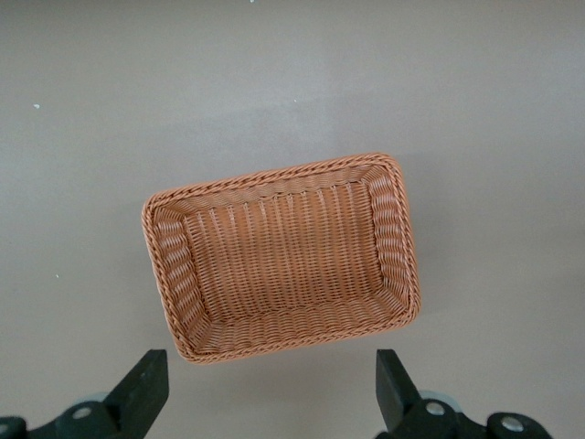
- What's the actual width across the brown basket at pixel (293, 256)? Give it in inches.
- That'd be about 8.9 inches.
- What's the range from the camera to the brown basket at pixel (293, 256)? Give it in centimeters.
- It's 49.6 centimeters away.
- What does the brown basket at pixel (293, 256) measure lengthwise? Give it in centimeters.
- That's around 32.0 centimeters.
